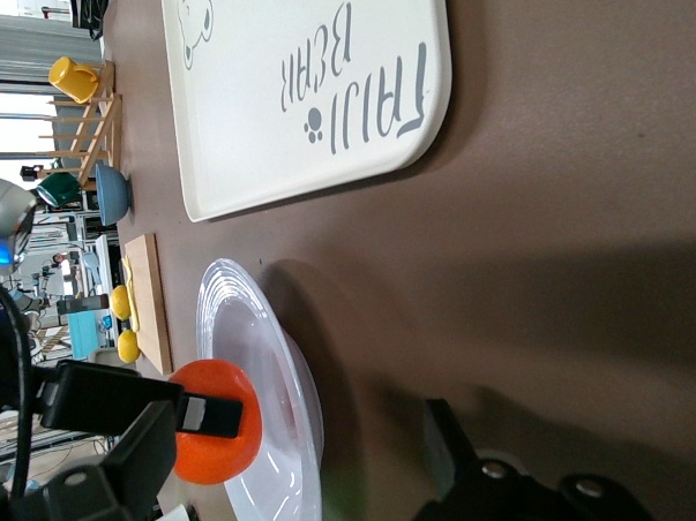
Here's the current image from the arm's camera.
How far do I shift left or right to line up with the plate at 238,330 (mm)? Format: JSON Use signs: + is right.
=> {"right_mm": -60}
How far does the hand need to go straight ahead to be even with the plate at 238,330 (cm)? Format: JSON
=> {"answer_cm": 19.0}
